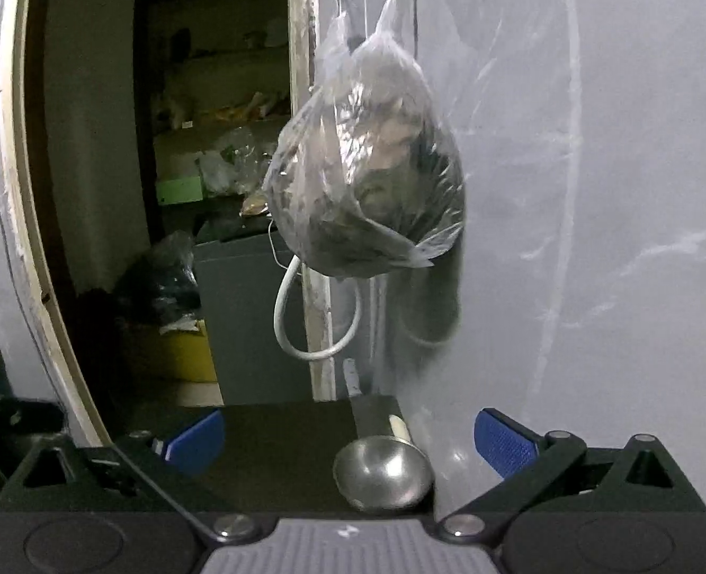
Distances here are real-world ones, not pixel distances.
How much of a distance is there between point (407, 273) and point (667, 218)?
1.390 ft

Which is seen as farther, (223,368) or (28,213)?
(223,368)

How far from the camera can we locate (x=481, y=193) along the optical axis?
0.287m

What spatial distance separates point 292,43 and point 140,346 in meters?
1.592

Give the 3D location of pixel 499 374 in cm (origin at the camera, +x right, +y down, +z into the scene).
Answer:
(11.0, 6.4, 27.6)

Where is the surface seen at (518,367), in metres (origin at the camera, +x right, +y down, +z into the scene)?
(0.112, 0.053, 0.245)

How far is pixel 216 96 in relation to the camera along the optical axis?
171.3 centimetres

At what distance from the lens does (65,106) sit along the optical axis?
4.524ft

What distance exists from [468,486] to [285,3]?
81.92 inches

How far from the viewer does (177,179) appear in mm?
1770

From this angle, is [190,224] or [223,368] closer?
[223,368]

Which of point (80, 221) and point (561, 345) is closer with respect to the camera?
point (561, 345)

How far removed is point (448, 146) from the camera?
0.314 m

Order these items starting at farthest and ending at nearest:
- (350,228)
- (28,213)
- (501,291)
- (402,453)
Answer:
(28,213), (402,453), (350,228), (501,291)

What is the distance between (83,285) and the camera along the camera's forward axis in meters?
1.732

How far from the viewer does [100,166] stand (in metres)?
1.619

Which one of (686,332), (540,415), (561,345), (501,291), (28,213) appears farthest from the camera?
(28,213)

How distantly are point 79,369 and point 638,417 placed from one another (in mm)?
1201

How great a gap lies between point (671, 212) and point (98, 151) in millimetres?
2126

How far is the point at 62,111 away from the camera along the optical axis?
1.382 m

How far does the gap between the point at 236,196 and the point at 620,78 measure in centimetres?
192.6

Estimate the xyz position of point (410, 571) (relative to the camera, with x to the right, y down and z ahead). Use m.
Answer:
(0.008, 0.038, 0.042)

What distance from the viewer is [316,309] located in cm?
88.3
